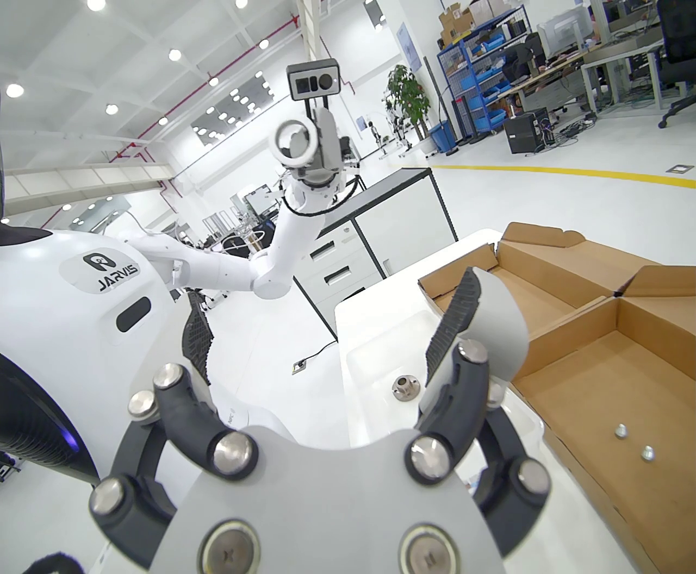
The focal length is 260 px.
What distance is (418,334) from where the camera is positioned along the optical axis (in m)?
0.600

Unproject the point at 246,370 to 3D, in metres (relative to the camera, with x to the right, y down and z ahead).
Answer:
(-0.819, 0.855, 2.417)

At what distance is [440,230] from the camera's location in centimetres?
113.0

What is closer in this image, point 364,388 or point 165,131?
point 364,388

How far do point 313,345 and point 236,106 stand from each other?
20.291 ft

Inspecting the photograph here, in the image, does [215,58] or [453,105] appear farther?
[215,58]

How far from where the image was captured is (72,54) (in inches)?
122.92

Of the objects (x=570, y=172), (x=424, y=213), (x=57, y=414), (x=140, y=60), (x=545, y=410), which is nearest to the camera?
(x=57, y=414)

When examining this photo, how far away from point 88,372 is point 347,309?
0.692m

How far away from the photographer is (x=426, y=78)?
13.023 feet

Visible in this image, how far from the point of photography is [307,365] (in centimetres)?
195.0

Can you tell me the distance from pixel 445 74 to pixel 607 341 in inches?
192.66

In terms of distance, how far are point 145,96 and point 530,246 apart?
6704mm

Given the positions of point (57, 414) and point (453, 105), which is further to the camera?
point (453, 105)

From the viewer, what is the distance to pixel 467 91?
12.513 feet

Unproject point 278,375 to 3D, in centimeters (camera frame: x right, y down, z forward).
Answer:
(-44.6, 75.9, 205.0)

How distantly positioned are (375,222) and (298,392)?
1.259m

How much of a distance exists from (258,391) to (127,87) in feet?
18.518

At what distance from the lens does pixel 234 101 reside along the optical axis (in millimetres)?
5837

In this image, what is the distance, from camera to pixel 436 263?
0.844 m

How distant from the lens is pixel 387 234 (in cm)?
111.1

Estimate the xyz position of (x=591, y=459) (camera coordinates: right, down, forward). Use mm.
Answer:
(311, 218, 284)

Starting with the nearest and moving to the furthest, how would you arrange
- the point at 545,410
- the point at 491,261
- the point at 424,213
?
the point at 545,410 < the point at 491,261 < the point at 424,213
